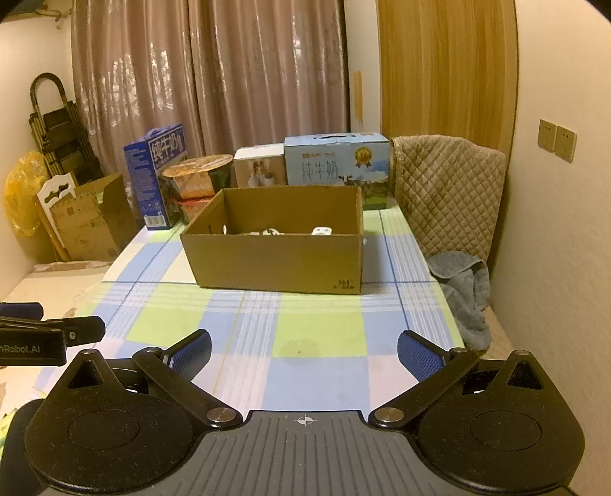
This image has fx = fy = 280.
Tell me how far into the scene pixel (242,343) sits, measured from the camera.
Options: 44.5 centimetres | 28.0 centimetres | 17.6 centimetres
44.5 centimetres
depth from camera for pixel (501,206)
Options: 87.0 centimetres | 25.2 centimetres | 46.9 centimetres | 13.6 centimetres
87.0 centimetres
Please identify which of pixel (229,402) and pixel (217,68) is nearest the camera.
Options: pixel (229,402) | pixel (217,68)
pixel (229,402)
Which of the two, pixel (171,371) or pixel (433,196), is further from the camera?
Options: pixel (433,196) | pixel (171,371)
pixel (433,196)
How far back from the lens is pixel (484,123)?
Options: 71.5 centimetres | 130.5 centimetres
71.5 centimetres
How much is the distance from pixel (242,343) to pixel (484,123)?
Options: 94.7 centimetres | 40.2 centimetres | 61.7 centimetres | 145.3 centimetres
94.7 centimetres
